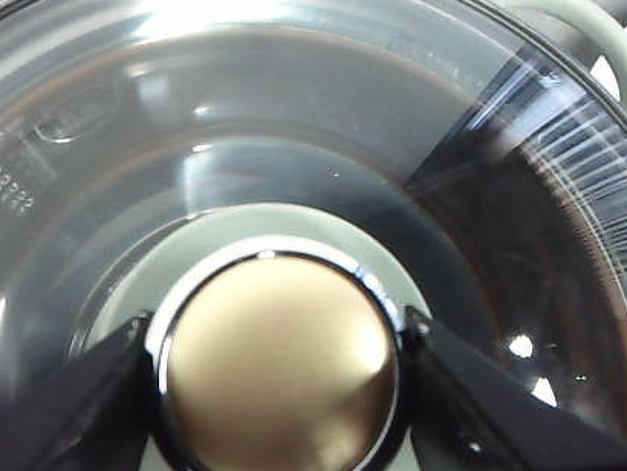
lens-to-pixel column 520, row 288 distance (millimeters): 212
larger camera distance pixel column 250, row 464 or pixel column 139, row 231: pixel column 139, row 231
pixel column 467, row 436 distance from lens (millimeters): 103
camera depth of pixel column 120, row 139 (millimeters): 188
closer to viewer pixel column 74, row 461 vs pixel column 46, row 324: pixel column 74, row 461
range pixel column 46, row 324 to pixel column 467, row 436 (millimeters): 132
